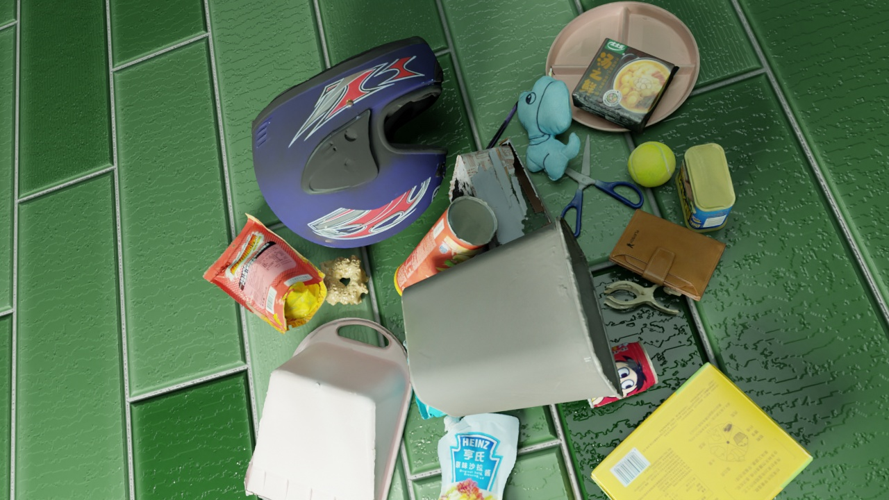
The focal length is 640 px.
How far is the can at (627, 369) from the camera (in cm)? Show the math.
Opposite edges: (588, 399), (656, 376)
Real size ≈ 9.6 cm
Size in the image = √((656 − 588)² + (399 − 376)²) = 72 px
Depth = focal length × real size / size in the image = 640 × 9.6 / 72 = 85.3 cm
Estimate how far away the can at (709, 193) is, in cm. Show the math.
Opposite edges: (695, 145), (715, 230)
Real size ≈ 12.1 cm
Size in the image = √((715 − 695)² + (230 − 145)²) = 87 px
Depth = focal length × real size / size in the image = 640 × 12.1 / 87 = 89.0 cm
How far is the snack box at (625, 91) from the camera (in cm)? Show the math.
Opposite edges: (641, 50), (603, 118)
Real size ≈ 11.6 cm
Size in the image = √((641 − 603)² + (118 − 50)²) = 78 px
Depth = focal length × real size / size in the image = 640 × 11.6 / 78 = 95.2 cm
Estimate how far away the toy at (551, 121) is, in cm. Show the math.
Opposite edges: (540, 77), (557, 180)
Real size ≈ 15.8 cm
Size in the image = √((557 − 540)² + (180 − 77)²) = 104 px
Depth = focal length × real size / size in the image = 640 × 15.8 / 104 = 97.2 cm
